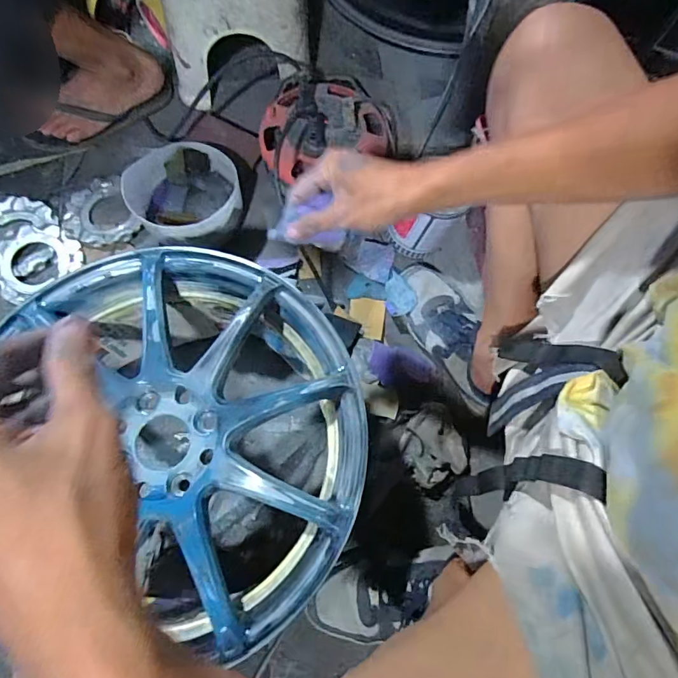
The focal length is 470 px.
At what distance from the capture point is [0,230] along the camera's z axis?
725mm

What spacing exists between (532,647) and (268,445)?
435mm

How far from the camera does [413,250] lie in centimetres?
77.6

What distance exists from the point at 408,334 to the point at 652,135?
1.473 ft

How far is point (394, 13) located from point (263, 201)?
43.9 centimetres

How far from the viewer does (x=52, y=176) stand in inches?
30.43

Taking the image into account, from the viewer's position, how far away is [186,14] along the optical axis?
27.06 inches

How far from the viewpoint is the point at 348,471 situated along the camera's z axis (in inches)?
18.88

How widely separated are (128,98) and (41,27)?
136mm

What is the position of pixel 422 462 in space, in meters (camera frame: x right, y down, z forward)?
(0.114, 0.169, 0.644)

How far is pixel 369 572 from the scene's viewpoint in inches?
23.35

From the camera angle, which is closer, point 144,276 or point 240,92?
point 144,276

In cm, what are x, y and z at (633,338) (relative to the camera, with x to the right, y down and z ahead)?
(25.5, 0.0, 40.5)

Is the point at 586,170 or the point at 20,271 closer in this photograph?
the point at 586,170

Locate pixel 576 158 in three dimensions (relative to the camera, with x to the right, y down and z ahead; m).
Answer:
(0.178, -0.136, 0.352)

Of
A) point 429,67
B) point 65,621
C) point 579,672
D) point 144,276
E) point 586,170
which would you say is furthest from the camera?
point 429,67

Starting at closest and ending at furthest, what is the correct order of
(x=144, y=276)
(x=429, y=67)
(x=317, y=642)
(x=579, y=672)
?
(x=579, y=672), (x=144, y=276), (x=317, y=642), (x=429, y=67)

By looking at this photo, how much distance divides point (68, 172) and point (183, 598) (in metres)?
0.679

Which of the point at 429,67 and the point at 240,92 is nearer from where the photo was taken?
the point at 240,92

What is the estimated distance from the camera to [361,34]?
2.978ft

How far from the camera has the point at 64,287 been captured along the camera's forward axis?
0.528 metres

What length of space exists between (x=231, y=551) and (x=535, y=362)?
0.455 m

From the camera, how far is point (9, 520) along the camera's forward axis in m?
0.160
